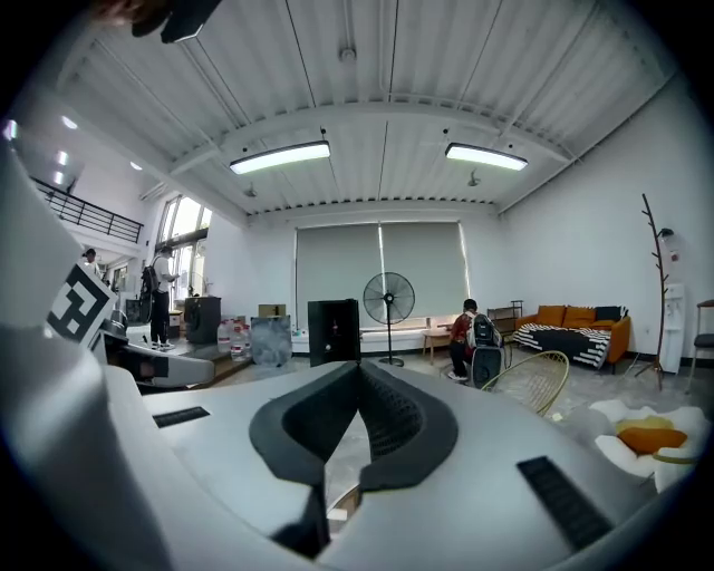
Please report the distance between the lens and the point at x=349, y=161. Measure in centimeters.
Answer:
200.8 cm
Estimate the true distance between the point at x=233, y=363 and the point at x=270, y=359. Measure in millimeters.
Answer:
578 mm
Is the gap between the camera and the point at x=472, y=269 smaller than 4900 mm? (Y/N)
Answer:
Y
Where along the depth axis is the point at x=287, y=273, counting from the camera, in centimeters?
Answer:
307.6 cm
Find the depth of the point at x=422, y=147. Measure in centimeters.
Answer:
173.0 cm
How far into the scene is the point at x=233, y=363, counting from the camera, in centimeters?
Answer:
204.6 cm
